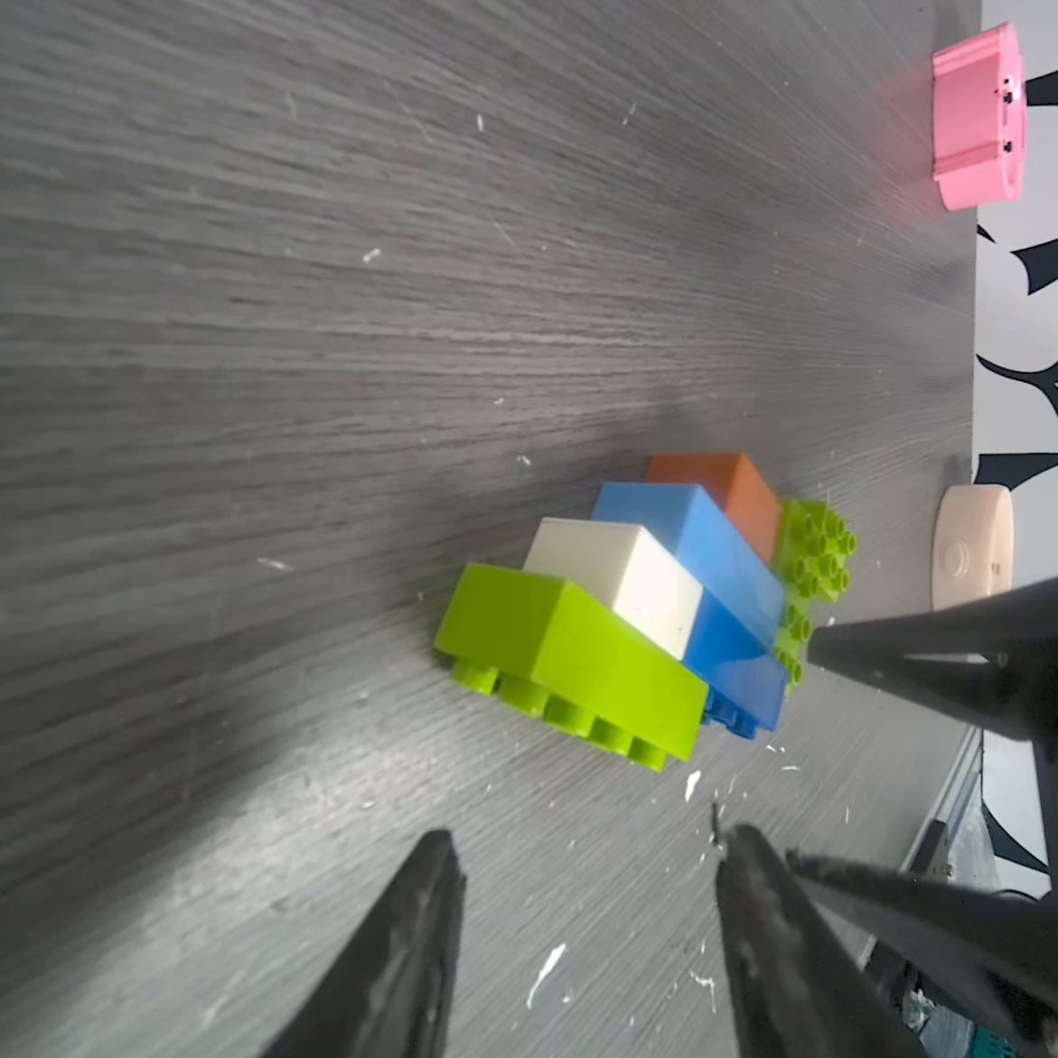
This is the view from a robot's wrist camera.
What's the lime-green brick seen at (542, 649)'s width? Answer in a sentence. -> The width across the lime-green brick seen at (542, 649) works out to 0.023 m.
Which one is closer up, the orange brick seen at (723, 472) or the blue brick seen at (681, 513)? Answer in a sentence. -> When the orange brick seen at (723, 472) and the blue brick seen at (681, 513) are compared by distance to the camera, the closer is the blue brick.
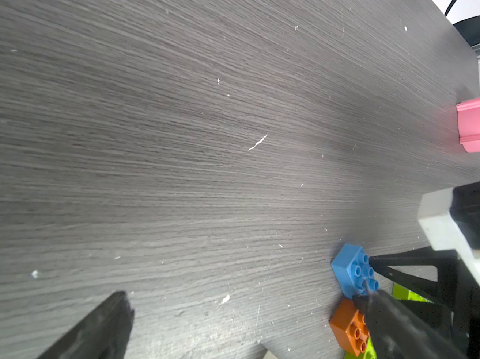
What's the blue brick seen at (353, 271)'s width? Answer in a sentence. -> The width across the blue brick seen at (353, 271) works out to 0.036 m.
